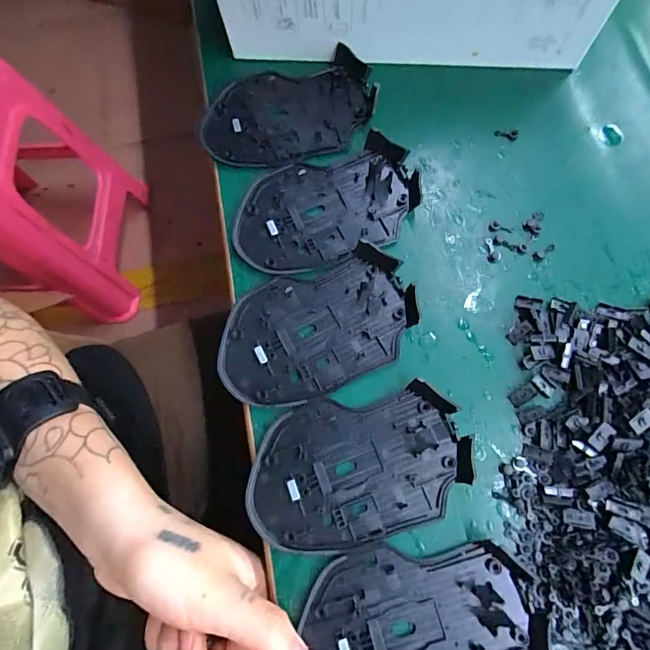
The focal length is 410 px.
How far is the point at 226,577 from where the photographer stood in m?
0.20

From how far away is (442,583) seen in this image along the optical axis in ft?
0.67

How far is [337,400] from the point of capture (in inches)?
9.03

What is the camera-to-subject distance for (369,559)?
0.21 metres

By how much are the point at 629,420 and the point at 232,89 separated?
12.48 inches

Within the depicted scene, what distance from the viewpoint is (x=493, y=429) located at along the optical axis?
0.22 meters

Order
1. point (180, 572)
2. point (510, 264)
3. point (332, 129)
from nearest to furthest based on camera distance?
point (180, 572) < point (510, 264) < point (332, 129)

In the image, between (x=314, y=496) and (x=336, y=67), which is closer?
(x=314, y=496)

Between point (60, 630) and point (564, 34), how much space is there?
47.5cm

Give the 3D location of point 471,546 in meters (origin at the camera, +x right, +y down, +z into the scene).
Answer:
(0.073, 0.111, 0.207)

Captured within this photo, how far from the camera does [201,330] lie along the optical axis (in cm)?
42.3

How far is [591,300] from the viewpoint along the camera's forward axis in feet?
0.78

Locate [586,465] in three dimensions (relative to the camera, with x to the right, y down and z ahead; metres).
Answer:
(0.130, 0.070, 0.206)

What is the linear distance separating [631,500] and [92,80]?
2017 millimetres

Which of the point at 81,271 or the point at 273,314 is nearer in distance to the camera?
the point at 273,314

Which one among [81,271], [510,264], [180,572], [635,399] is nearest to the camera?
[180,572]

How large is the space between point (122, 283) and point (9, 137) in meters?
0.38

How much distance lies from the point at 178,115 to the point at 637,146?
168.7 cm

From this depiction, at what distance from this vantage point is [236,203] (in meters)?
0.27

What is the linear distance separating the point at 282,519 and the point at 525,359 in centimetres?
15.7

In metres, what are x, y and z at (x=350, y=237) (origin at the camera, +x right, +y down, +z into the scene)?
(0.016, -0.053, 0.254)

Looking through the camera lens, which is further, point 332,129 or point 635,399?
point 332,129

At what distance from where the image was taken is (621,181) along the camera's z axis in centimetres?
25.8
